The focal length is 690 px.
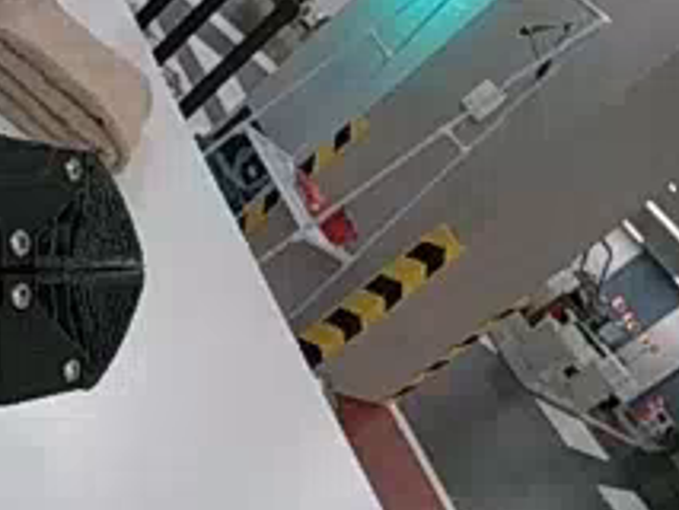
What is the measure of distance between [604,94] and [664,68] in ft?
0.639

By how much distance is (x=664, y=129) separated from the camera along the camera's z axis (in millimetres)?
2382

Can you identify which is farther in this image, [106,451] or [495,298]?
[495,298]

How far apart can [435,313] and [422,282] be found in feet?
1.017

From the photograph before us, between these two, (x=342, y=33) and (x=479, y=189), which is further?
(x=342, y=33)

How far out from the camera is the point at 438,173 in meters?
2.273

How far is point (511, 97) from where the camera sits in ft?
7.760

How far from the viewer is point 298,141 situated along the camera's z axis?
9.245ft

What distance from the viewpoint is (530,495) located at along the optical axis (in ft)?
13.661

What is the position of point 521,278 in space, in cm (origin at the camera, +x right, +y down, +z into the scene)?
(73.0, 9.6, 274.2)

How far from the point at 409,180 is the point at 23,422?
219.9 centimetres

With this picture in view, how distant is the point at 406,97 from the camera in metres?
2.612

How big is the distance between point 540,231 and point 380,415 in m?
1.093

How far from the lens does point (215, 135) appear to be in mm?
3115

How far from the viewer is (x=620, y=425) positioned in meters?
10.897

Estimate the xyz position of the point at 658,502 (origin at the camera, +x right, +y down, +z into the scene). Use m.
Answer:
(4.183, 3.241, 8.788)

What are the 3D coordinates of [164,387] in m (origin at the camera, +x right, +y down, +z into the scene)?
(-0.105, 0.080, 0.420)

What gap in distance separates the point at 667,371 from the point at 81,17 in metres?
14.090

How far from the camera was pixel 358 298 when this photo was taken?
2.431 metres

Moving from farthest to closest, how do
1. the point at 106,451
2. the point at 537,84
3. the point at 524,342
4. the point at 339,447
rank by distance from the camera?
the point at 524,342 → the point at 537,84 → the point at 339,447 → the point at 106,451

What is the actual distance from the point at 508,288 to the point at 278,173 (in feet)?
3.450

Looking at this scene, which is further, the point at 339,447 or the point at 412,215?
the point at 412,215

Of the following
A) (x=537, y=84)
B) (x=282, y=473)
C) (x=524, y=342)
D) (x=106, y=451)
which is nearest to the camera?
(x=106, y=451)
